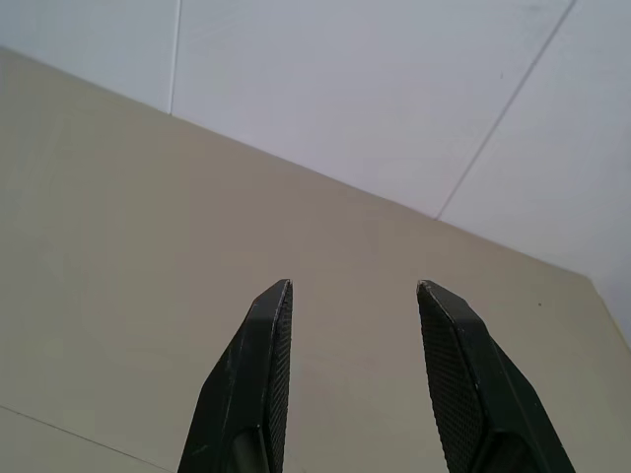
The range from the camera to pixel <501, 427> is 6.1cm.
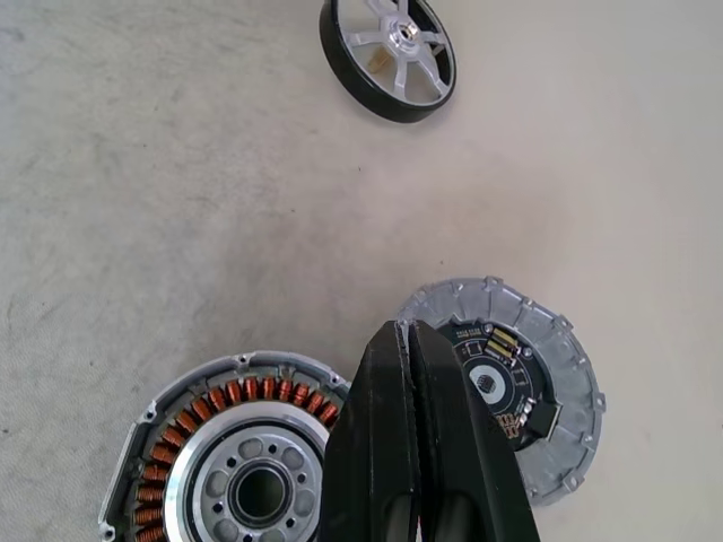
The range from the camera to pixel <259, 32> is 25.0cm.
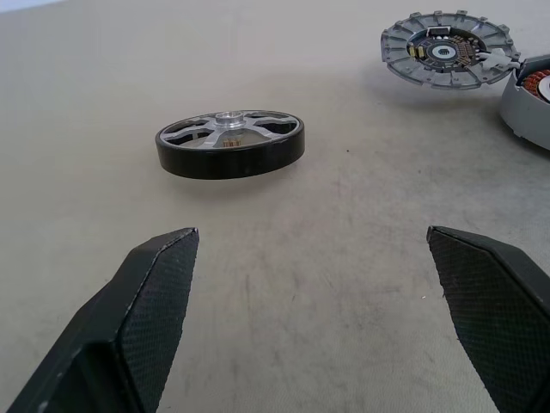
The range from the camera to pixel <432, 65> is 23.1cm.
